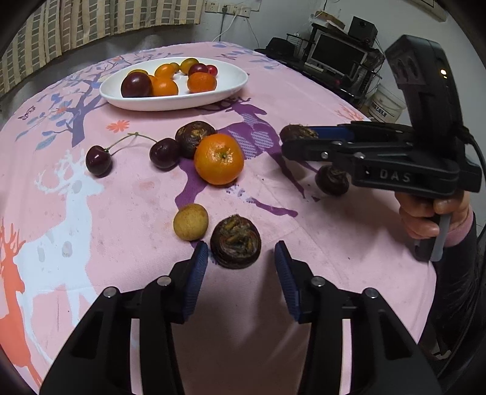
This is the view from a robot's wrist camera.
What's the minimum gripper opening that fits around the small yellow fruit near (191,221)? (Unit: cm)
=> 2 centimetres
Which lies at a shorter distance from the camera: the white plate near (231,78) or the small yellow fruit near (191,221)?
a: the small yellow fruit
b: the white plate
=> a: the small yellow fruit
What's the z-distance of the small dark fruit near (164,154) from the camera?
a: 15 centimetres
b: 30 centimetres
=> a: 15 centimetres
